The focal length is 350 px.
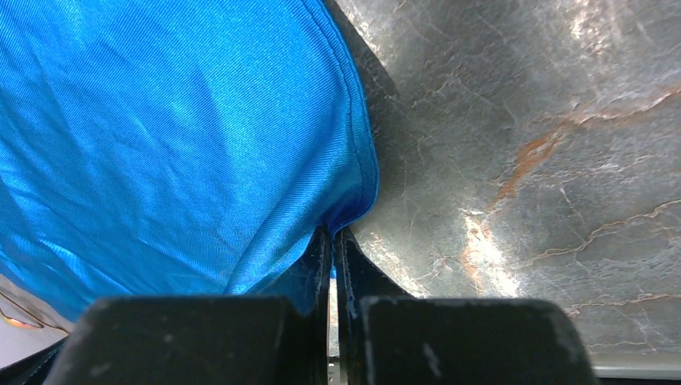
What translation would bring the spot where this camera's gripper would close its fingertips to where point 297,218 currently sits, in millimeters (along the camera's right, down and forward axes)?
(-16, -6, 2)

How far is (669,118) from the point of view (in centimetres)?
8.6

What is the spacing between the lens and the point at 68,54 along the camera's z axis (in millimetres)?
140

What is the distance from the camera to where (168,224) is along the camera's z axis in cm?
20.0

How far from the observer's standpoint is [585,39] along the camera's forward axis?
0.081 m

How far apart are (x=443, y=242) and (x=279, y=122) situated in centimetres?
7.8

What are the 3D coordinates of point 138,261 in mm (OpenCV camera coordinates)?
(-142, 48, 245)

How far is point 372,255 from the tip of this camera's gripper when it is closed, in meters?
0.021

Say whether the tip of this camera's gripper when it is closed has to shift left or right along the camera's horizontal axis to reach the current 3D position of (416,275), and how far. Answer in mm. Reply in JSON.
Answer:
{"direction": "right", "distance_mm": 36}

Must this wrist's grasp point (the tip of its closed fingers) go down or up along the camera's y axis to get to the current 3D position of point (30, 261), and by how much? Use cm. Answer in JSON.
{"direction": "down", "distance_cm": 4.2}

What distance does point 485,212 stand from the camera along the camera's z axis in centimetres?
12.2

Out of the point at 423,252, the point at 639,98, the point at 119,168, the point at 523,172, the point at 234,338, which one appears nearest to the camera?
the point at 234,338

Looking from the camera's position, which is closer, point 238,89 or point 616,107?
point 616,107

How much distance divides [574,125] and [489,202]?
0.035m

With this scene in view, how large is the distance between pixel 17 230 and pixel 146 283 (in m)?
0.110

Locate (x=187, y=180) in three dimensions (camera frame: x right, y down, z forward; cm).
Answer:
(-7.3, -0.7, 16.7)

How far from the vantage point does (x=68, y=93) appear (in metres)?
0.155

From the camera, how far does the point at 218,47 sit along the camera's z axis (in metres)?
0.114

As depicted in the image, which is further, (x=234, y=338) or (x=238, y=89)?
(x=238, y=89)

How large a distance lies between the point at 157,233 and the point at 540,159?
0.672 feet

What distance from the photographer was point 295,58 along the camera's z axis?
0.352 ft

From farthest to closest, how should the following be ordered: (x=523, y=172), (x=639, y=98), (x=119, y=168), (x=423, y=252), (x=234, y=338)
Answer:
(x=119, y=168), (x=423, y=252), (x=523, y=172), (x=639, y=98), (x=234, y=338)

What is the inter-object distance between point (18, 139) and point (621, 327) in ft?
1.011

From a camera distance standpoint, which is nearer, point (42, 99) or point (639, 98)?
point (639, 98)

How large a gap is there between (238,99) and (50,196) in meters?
0.185

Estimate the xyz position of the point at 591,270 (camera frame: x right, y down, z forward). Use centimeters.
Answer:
(9.0, 2.7, 12.3)

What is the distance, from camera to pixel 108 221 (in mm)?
221
